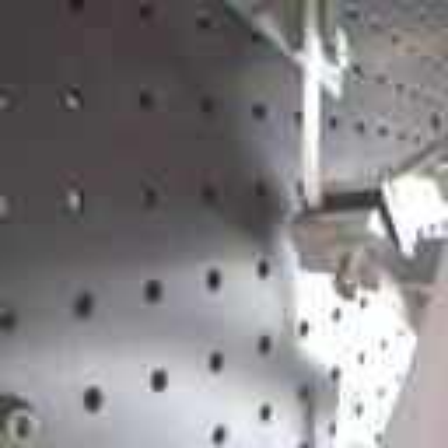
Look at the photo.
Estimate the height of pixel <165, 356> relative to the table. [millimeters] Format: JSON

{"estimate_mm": 0}

